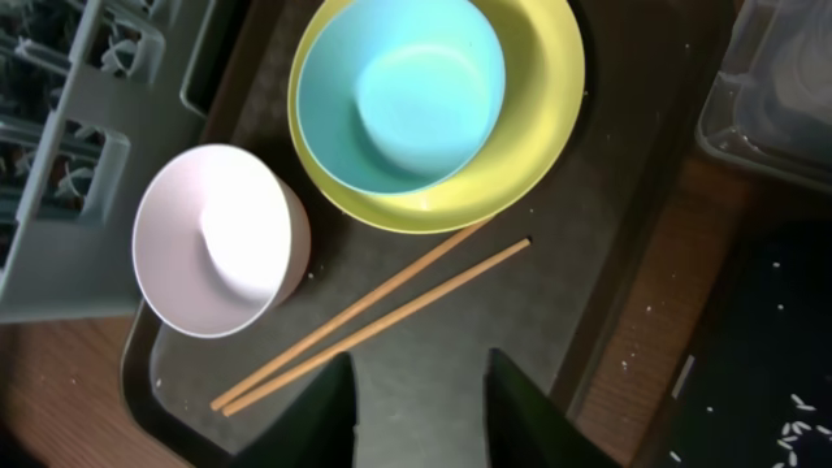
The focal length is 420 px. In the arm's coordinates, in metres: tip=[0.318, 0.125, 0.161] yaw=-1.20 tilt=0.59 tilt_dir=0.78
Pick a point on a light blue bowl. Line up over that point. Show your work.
Light blue bowl: pixel (403, 82)
Going straight down, the gripper lands at: (485, 319)
Gap right in the picture ≈ -0.050 m
Gap up in the picture ≈ 0.151 m
Picture right, in the arm's axes = (cos(yaw), sin(yaw)) = (cos(-1.20), sin(-1.20)) = (0.362, -0.932)
Picture up, in the arm's axes = (-sin(yaw), cos(yaw)) = (0.932, 0.362)
Move = gap right · picture right + gap up · picture up = -0.050 · (0.362, -0.932) + 0.151 · (0.932, 0.362) = (0.123, 0.101) m
New position = tip + move = (0.318, 0.125) + (0.123, 0.101) = (0.441, 0.226) m
Length of the move = √(0.123² + 0.101²) = 0.159 m
Lined up already (within 0.02 m)? 0.159 ≥ 0.02, so no
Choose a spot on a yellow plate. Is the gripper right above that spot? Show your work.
Yellow plate: pixel (536, 26)
Going straight down, the gripper lands at: (485, 319)
Gap right in the picture ≈ 0.033 m
Gap up in the picture ≈ 0.172 m
Picture right, in the arm's axes = (cos(yaw), sin(yaw)) = (cos(-1.20), sin(-1.20)) = (0.362, -0.932)
Picture up, in the arm's axes = (-sin(yaw), cos(yaw)) = (0.932, 0.362)
Move = gap right · picture right + gap up · picture up = 0.033 · (0.362, -0.932) + 0.172 · (0.932, 0.362) = (0.172, 0.032) m
New position = tip + move = (0.318, 0.125) + (0.172, 0.032) = (0.490, 0.157) m
Length of the move = √(0.172² + 0.032²) = 0.175 m
Lined up (within 0.02 m)? 0.175 ≥ 0.02, so no
